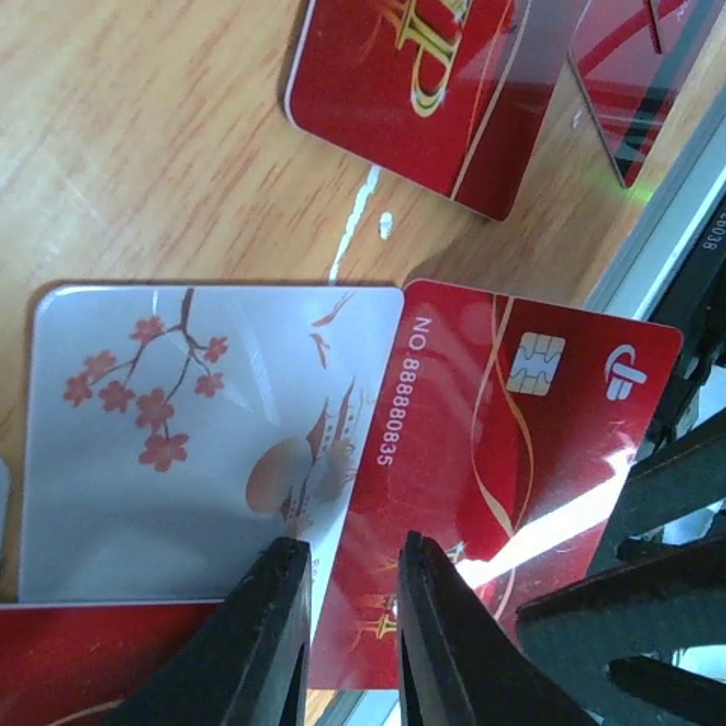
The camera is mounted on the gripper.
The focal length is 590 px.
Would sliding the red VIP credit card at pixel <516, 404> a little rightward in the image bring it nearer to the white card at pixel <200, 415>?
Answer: no
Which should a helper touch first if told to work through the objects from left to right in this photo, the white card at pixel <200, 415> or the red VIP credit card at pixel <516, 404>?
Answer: the white card
